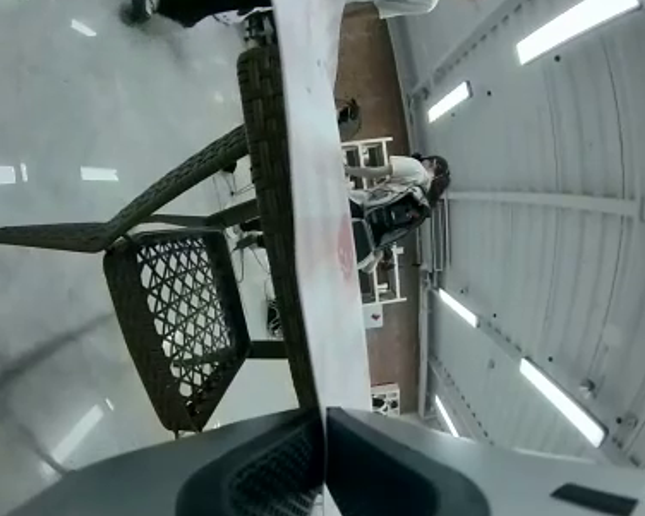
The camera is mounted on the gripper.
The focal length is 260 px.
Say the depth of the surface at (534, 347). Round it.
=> 257 cm
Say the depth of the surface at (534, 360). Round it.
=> 254 cm
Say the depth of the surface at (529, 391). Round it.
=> 254 cm
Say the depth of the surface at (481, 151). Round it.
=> 344 cm
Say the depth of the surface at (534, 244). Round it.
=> 258 cm
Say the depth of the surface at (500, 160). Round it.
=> 303 cm
